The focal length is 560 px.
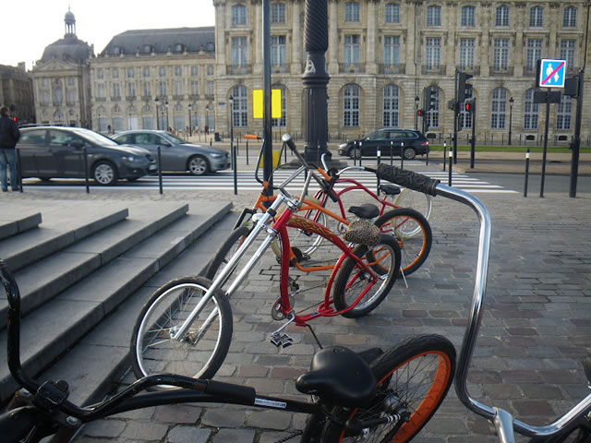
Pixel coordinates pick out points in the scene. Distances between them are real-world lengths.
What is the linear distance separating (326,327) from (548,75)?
30.6ft

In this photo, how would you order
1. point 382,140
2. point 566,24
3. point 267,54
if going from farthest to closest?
point 566,24 > point 382,140 > point 267,54

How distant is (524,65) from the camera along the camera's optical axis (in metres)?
56.3

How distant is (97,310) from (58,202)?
3900 mm

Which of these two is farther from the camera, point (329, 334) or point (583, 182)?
point (583, 182)

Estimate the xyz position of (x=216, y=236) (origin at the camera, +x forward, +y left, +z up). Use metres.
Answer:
(7.39, 1.03, -0.20)

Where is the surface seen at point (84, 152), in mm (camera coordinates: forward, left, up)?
(11805, 4409, 1438)

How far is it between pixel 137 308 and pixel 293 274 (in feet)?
5.20

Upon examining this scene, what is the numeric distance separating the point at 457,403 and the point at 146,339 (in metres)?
1.91

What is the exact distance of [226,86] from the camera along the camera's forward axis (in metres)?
56.0

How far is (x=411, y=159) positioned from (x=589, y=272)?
1901 cm

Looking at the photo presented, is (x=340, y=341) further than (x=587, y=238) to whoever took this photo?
No

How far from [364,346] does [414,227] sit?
6.78ft

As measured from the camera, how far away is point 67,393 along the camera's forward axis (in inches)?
71.4

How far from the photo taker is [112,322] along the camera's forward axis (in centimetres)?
421

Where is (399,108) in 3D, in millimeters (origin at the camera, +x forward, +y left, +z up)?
(55625, -10229, 11139)

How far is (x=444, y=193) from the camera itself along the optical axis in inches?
98.0

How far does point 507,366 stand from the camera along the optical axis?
11.7 ft

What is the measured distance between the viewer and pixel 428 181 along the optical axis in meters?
2.54

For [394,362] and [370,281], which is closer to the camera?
[394,362]

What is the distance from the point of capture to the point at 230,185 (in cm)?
1367

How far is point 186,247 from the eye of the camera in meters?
6.66

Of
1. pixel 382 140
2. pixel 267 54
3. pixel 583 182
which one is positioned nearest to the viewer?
pixel 267 54
